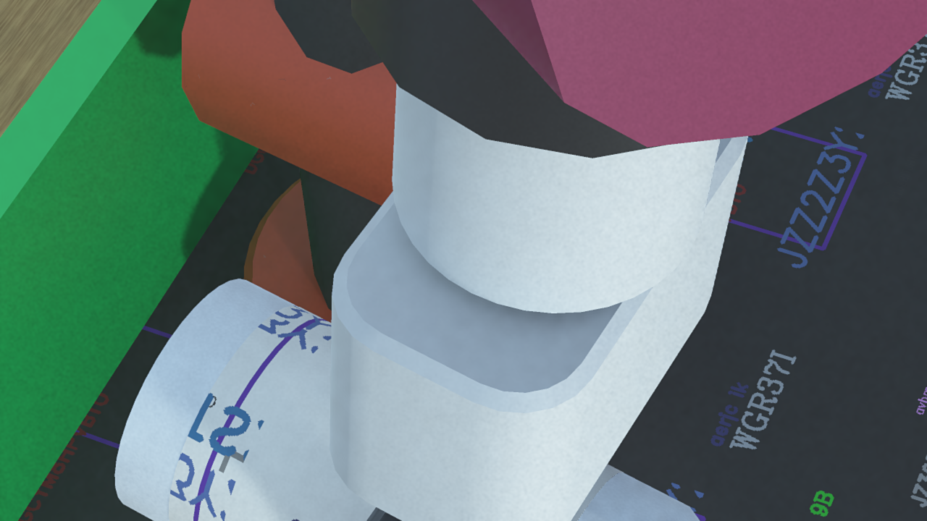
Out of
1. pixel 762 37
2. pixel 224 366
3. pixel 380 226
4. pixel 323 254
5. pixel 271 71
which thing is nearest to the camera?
pixel 762 37

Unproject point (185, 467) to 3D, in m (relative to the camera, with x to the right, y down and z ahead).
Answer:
(-0.063, 0.047, 0.548)

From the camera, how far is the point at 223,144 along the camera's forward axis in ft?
3.366

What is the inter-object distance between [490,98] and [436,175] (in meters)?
0.044

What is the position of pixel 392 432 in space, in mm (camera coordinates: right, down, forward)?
(-13, 32, 445)

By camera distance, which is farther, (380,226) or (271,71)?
(271,71)

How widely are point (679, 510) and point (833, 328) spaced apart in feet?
1.514

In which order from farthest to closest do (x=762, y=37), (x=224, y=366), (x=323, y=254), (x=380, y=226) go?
(x=323, y=254) > (x=224, y=366) > (x=380, y=226) > (x=762, y=37)

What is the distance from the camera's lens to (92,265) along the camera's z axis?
0.941 m

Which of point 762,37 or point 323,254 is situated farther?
point 323,254

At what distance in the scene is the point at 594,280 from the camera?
0.421 metres

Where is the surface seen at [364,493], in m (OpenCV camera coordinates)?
(-0.019, 0.045, 0.468)

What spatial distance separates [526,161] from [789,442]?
1.901ft

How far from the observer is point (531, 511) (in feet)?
1.479

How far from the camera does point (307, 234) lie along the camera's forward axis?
0.987m

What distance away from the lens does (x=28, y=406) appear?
925 millimetres

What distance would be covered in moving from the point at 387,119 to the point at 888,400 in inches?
10.34

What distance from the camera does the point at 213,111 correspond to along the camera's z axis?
0.878 m

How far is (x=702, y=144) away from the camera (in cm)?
40.7

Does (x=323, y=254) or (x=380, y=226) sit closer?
(x=380, y=226)

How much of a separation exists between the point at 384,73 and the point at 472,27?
1.522 ft

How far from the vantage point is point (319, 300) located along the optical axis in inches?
37.99

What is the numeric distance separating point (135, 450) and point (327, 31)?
0.959 ft
